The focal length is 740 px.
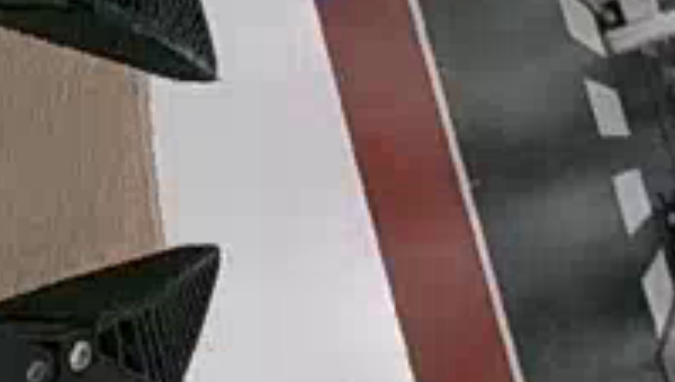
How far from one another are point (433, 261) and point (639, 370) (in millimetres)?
3176

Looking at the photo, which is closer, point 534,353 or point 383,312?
point 383,312

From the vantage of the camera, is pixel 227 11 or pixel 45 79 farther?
pixel 227 11

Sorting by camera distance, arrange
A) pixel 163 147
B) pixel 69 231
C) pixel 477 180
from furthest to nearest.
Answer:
pixel 477 180 > pixel 163 147 > pixel 69 231

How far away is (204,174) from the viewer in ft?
1.40

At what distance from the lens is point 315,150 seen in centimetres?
53.0

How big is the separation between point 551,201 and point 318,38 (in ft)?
13.21

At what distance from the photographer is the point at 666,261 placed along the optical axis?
7.67 metres

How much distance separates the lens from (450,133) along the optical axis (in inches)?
126.95

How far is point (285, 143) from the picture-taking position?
0.50m

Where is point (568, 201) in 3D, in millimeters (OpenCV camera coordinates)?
(1529, 71, 4693)

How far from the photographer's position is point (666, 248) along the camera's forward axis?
793.9cm

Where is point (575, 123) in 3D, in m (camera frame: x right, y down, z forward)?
(1.879, -0.532, 5.575)

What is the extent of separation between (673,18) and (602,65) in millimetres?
1471

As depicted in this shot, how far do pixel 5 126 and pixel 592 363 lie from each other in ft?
14.04

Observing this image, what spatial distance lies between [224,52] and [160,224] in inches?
5.44

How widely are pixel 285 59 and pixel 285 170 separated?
8.6 cm

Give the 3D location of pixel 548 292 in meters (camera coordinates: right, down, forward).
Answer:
(1.121, 0.542, 3.798)

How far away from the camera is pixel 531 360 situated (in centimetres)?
333.9

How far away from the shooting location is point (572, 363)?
12.515 feet

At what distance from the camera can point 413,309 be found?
2489mm

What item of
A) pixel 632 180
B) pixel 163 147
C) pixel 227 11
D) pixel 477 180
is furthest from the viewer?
pixel 632 180

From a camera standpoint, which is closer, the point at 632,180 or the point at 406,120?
the point at 406,120
